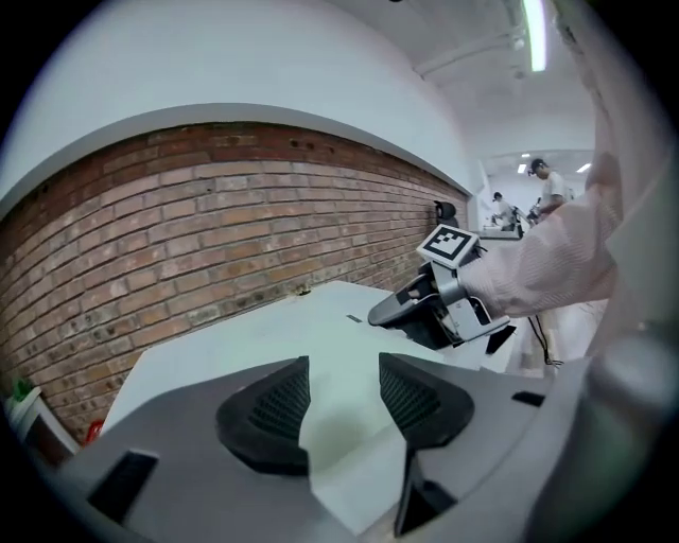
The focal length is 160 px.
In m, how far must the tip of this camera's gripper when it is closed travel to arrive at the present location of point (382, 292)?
0.416

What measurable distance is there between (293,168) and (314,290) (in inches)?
20.01

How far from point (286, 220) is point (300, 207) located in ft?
0.266

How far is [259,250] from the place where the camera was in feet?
1.729

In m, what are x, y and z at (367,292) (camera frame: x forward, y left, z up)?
(0.527, -0.084, -0.063)

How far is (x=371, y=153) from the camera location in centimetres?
81.3

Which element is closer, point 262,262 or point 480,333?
point 480,333

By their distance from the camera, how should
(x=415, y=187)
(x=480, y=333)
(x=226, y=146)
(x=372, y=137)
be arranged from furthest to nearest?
(x=415, y=187), (x=372, y=137), (x=226, y=146), (x=480, y=333)

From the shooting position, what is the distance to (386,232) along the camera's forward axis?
0.948 m

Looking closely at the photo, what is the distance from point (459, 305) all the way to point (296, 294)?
0.422m

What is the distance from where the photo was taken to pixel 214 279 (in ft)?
1.450

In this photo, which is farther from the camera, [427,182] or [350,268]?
[427,182]

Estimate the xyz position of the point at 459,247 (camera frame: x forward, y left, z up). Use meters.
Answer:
(0.176, -0.149, 0.033)

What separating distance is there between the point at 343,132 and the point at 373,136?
0.161 m

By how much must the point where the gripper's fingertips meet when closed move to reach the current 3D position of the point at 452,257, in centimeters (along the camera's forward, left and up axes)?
(6.6, -12.8, 7.3)

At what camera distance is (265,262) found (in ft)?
1.784

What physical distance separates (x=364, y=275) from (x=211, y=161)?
32.56 inches

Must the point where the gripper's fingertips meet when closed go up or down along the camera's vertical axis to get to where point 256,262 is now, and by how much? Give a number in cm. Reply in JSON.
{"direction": "up", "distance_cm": 9.2}

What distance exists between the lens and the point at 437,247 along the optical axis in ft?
0.646

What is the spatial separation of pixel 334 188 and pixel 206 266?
608 millimetres

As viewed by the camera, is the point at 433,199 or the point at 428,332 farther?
the point at 433,199

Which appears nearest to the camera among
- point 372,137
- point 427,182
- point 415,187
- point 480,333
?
point 480,333

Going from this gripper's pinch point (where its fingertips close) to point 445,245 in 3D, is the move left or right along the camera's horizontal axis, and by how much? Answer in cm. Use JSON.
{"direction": "right", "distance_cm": 12.9}

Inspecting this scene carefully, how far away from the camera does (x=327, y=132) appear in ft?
1.868

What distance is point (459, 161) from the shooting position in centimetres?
140.3

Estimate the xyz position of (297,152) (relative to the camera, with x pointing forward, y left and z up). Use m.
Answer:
(0.560, 0.186, 0.504)

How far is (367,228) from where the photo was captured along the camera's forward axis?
84.1cm
